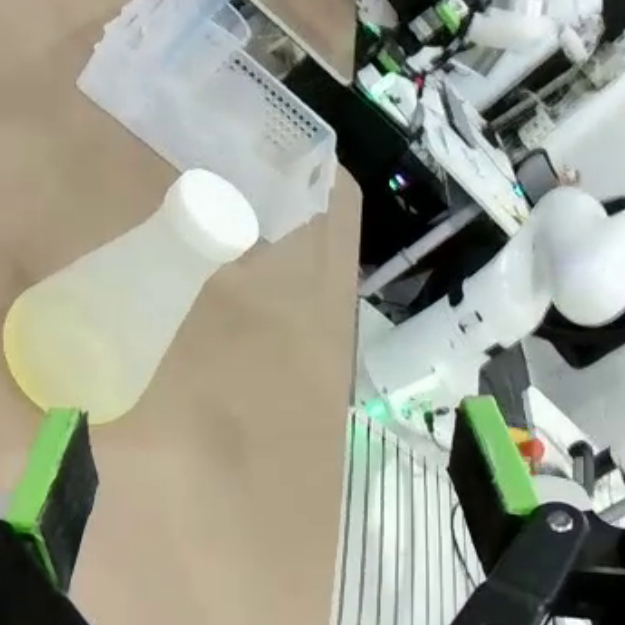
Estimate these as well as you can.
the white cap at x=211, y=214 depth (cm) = 32.7
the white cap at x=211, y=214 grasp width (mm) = 49
